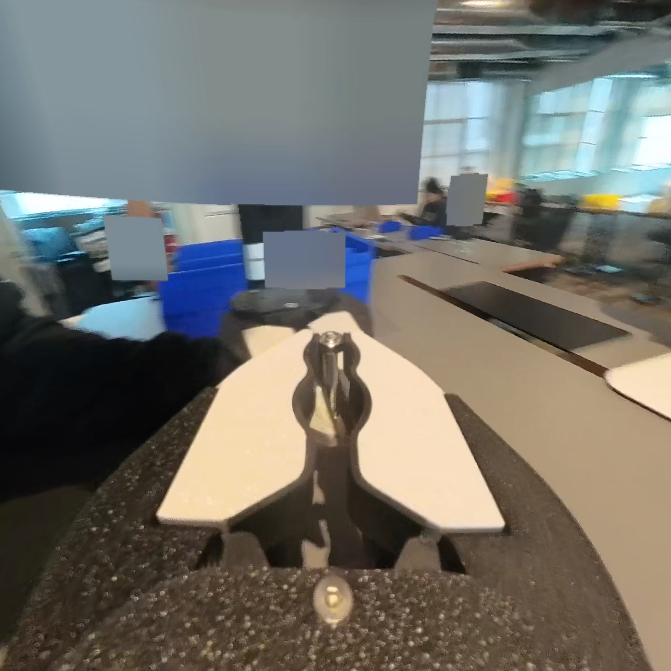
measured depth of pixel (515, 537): 2.3 inches.
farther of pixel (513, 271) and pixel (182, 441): Pixel (513, 271).
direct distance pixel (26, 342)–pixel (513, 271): 112.1 inches.
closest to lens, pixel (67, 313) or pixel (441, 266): Pixel (441, 266).
